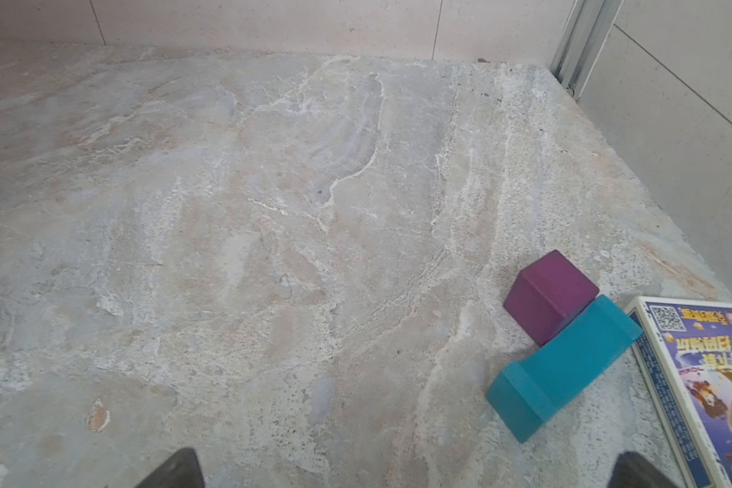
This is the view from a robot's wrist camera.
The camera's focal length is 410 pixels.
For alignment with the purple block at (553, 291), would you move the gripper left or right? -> right
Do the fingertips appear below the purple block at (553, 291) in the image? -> Yes.
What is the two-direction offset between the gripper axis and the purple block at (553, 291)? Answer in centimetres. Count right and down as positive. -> 7.2, 3.1
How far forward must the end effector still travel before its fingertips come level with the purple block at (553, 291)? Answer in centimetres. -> 11.1
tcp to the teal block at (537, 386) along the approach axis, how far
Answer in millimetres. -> 72
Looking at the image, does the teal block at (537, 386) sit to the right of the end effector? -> Yes.
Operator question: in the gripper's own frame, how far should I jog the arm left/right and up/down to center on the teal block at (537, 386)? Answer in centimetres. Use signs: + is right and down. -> 5.5, 5.1
